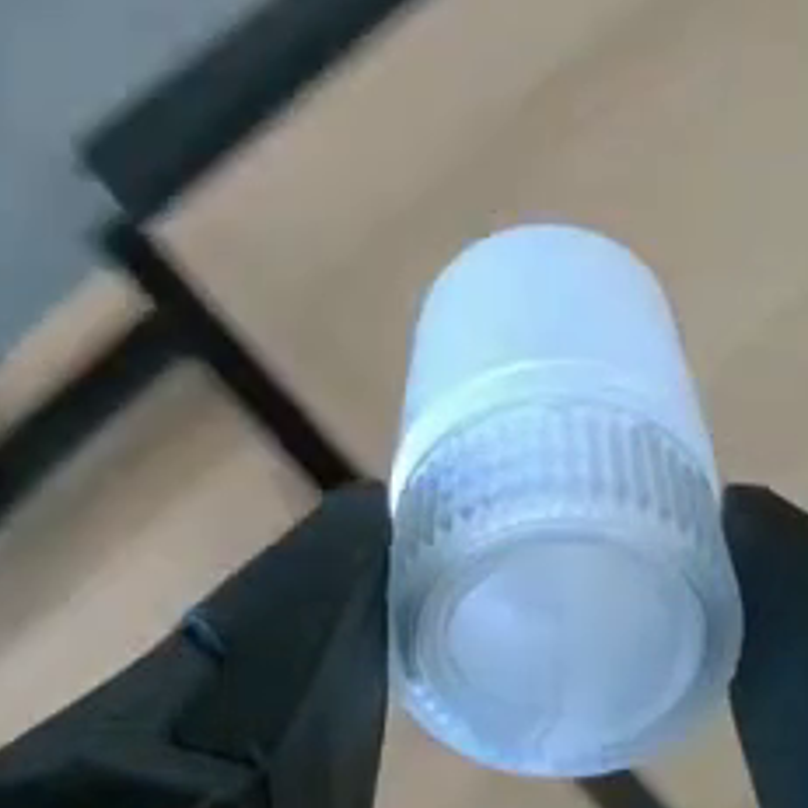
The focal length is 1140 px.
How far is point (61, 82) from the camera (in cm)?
131.7
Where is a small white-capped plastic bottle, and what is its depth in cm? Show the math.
Location: (568, 599)
Edges: (393, 500), (718, 500)
Size in the image = 718 - 393 = 325 px
Actual size ≈ 2.8 cm
Distance from the camera = focal length * actual size / size in the image = 1140 * 2.8 / 325 = 9.8 cm
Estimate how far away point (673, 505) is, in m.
0.09
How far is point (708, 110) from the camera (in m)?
0.29
